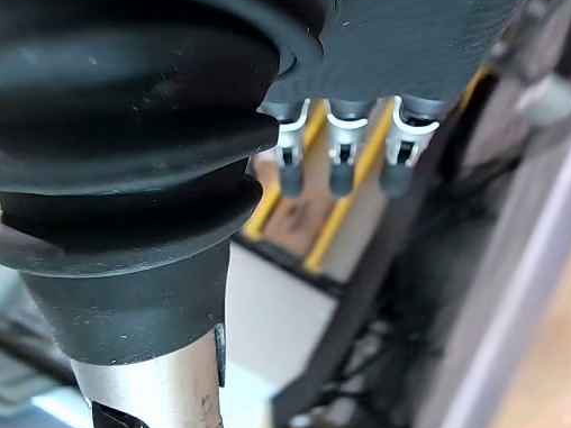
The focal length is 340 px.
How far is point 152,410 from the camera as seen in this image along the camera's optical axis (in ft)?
0.218

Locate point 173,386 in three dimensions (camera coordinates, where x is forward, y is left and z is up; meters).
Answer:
(0.067, 0.022, -0.035)

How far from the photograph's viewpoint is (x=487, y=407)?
0.963 ft

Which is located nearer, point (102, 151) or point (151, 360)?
point (102, 151)

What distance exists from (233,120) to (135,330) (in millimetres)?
41

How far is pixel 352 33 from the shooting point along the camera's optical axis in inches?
2.45

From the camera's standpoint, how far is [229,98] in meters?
0.051

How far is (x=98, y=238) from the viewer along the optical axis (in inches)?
2.01

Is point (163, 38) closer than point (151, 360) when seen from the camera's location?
Yes

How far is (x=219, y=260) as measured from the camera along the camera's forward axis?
0.067 meters

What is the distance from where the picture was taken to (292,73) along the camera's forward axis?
66 mm

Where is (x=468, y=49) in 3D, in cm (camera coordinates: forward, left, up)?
(6.7, -3.6, 3.2)

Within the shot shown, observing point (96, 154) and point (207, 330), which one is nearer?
point (96, 154)

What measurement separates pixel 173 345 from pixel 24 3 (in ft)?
0.183

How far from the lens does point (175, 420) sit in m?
0.069

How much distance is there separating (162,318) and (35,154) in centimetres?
3.4

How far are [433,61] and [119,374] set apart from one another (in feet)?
0.287

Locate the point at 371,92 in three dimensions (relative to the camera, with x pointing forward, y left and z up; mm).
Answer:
(82, -21, 29)

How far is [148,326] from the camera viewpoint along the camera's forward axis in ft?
0.204
